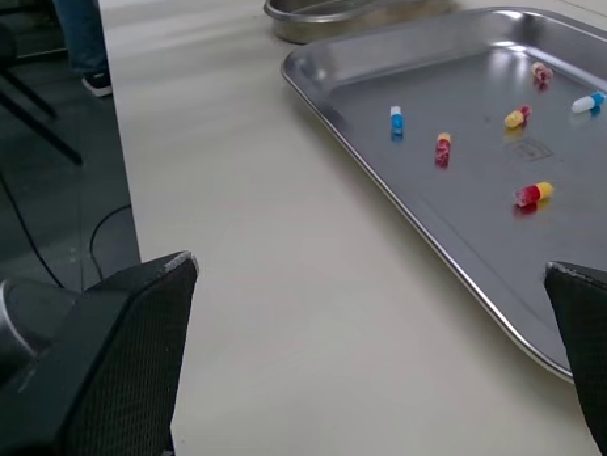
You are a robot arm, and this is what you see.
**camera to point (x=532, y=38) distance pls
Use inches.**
15 in

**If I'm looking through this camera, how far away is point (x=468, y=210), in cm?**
24 cm

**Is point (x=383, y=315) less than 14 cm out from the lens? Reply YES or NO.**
NO

